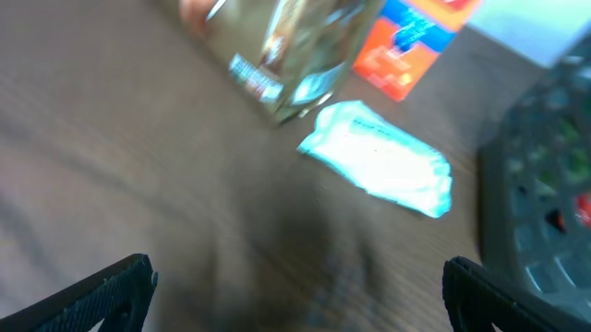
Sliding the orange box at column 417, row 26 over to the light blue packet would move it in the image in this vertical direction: down.
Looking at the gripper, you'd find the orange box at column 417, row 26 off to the right in this shot.
